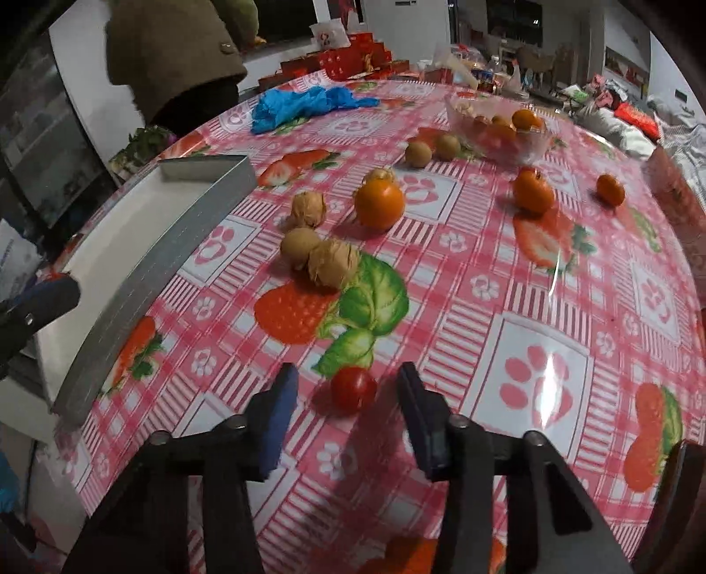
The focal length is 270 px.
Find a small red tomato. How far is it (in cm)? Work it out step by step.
Position in the image: (354, 389)
Edge pixels: (332, 400), (372, 377)
Span in the image = √((372 − 332)² + (400 − 377)²) = 46 px
True span ≈ 2.1 cm
Distance = focal length × true span / span in the image = 270 × 2.1 / 46 = 12.3 cm
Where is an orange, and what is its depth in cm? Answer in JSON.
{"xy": [378, 202], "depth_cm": 16.5}
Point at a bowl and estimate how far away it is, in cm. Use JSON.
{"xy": [503, 144], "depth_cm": 20.3}
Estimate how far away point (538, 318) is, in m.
0.132
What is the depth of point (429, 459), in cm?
6.4
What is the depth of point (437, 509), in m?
0.090
